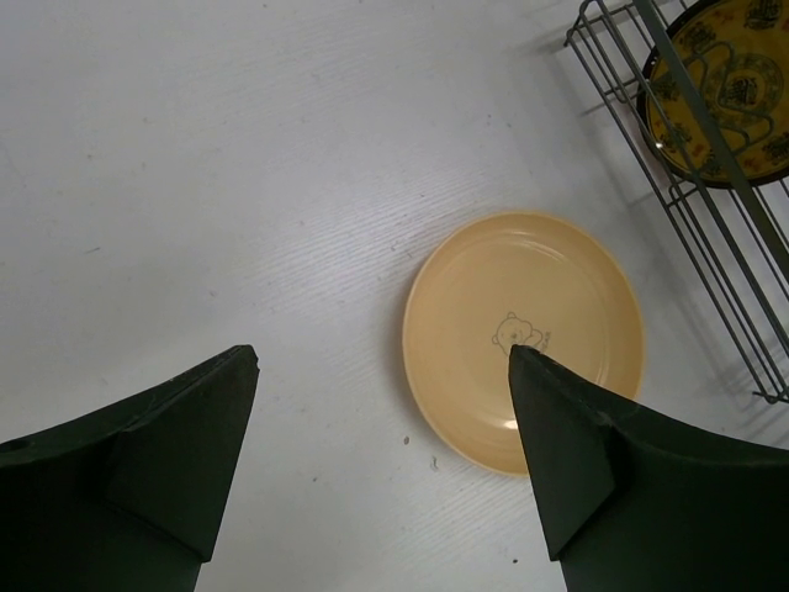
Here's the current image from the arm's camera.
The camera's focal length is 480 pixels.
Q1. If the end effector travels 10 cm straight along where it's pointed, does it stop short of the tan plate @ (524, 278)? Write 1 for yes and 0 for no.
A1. 1

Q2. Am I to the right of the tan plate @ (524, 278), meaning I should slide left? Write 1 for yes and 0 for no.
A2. 0

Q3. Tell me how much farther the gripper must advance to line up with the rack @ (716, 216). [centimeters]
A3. About 22.5 cm along the axis.

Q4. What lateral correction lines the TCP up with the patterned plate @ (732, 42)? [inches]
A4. It's 10.4 in to the right.

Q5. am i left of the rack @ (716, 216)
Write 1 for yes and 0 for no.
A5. 1

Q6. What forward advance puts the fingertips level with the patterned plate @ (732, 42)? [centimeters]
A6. 30.4 cm ahead.

